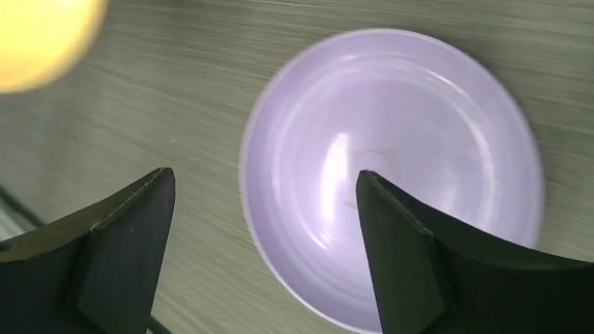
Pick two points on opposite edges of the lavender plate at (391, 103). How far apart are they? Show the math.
Physical span ≈ 19.1 cm
Edge pixels: (256, 244), (509, 95)
Span in pixels = √((509 − 256)² + (244 − 95)²) = 294 px
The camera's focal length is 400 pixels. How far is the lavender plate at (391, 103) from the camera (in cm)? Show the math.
Distance from the camera = focal length × physical span / span in pixels = 400 × 19.1 / 294 = 26.0 cm
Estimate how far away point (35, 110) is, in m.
0.566
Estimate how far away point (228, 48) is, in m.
0.364
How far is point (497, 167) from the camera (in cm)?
22.4
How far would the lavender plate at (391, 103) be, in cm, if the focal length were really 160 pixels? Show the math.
Distance from the camera = focal length × physical span / span in pixels = 160 × 19.1 / 294 = 10.4 cm
